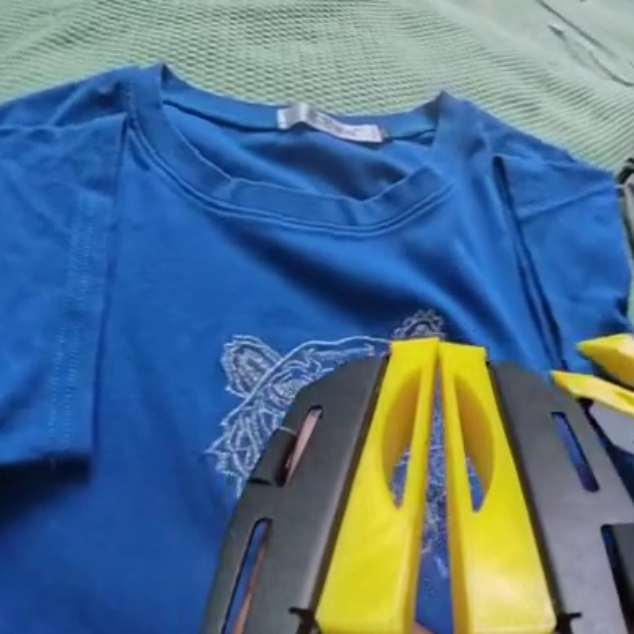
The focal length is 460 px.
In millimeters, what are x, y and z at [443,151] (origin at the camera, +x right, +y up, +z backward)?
(92, 131, -336)

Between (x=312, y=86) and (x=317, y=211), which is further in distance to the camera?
(x=312, y=86)

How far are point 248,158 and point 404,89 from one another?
0.179m

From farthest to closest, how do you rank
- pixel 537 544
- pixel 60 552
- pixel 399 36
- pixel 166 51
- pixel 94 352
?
pixel 399 36 > pixel 166 51 > pixel 94 352 > pixel 60 552 > pixel 537 544

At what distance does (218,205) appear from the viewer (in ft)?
0.899

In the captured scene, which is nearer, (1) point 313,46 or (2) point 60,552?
(2) point 60,552

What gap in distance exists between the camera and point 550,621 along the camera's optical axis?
0.170ft

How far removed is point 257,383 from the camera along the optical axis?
0.238m

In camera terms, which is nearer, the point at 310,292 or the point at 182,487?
the point at 182,487

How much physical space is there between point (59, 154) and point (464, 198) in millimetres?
279

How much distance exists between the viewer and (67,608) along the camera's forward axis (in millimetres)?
172

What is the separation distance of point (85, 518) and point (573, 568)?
208 millimetres

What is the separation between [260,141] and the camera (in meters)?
0.300

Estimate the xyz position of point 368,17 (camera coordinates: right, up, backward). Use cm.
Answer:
(3.6, 31.9, -43.4)

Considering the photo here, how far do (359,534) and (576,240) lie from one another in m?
0.351

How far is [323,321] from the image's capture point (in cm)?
26.1

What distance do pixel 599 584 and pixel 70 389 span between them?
222 mm

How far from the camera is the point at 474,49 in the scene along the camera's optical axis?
0.454 metres

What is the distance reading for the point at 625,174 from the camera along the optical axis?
401 millimetres

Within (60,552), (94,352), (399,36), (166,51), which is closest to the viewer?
(60,552)

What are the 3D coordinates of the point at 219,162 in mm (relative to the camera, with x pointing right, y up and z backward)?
(-65, 97, -287)

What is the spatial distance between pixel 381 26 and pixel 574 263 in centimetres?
32.0

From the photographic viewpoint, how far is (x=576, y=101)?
46.4 centimetres
